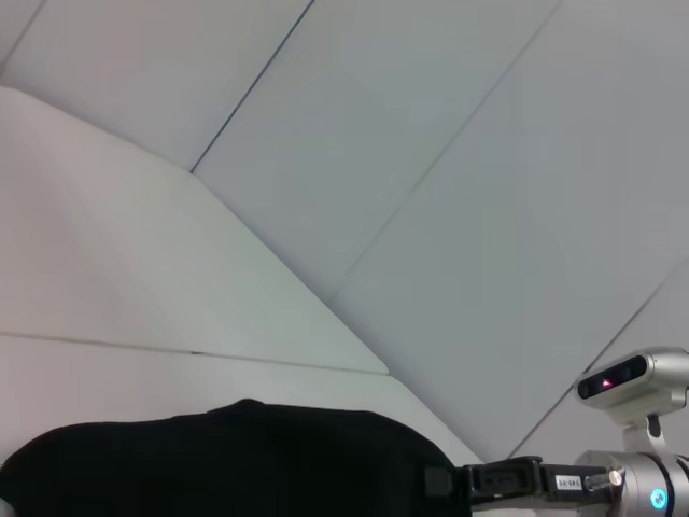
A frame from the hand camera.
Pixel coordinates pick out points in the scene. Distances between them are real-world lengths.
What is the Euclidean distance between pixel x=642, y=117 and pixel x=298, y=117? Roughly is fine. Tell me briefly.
Roughly 535 millimetres.

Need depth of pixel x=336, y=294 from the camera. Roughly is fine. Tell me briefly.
That's 1053 millimetres.

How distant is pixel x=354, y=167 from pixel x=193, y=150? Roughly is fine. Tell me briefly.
~310 millimetres

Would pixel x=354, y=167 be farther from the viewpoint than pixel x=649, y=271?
yes

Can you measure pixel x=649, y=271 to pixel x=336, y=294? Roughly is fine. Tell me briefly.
Looks like 452 millimetres.

